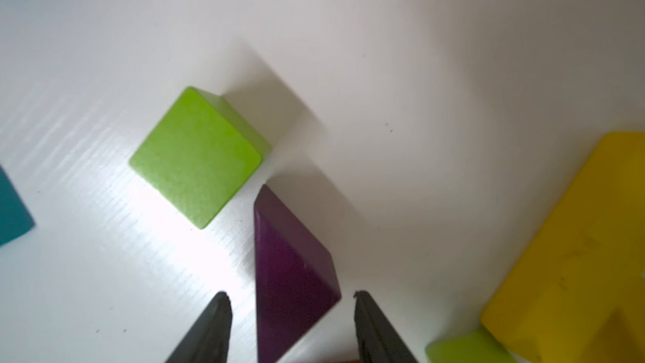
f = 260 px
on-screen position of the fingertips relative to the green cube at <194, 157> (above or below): Below.
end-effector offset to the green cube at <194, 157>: Left by 2.9 cm, up by 5.5 cm, forward by 0.7 cm.
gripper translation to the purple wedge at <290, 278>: Left by 0.0 cm, up by 1.9 cm, back by 0.3 cm.
